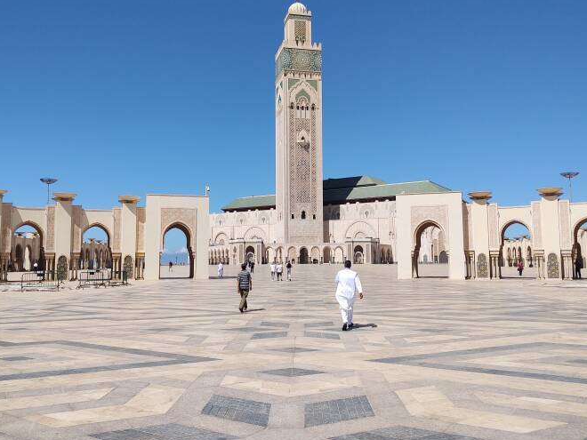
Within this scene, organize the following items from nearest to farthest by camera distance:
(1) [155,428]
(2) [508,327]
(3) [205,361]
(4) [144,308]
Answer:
1. (1) [155,428]
2. (3) [205,361]
3. (2) [508,327]
4. (4) [144,308]

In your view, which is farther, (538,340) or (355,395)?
(538,340)

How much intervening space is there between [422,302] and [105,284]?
43.6 ft

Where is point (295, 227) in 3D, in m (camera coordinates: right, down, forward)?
(0.26, 0.85, 65.94)

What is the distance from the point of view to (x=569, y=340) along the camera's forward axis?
703 centimetres

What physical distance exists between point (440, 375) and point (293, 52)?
63300 millimetres

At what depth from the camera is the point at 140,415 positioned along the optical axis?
3701 millimetres

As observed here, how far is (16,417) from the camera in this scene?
144 inches

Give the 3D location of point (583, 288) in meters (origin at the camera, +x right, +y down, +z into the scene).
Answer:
(9.91, 2.33, 18.77)

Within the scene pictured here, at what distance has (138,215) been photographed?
26485 millimetres

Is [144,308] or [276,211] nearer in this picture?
[144,308]

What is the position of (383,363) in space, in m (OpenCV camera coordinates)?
(0.91, 1.45, 5.55)

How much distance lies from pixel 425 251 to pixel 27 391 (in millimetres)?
70499

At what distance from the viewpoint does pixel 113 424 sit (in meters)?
3.52

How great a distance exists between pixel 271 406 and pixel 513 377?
2.28 m

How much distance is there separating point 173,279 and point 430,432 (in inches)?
979

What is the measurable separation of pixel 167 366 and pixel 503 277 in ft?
87.9

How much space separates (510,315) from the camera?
1018 cm

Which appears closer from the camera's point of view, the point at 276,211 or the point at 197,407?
the point at 197,407

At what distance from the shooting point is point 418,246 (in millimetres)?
27970

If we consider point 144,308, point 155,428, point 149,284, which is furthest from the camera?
point 149,284

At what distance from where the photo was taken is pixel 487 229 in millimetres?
26826

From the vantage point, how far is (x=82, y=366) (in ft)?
17.5
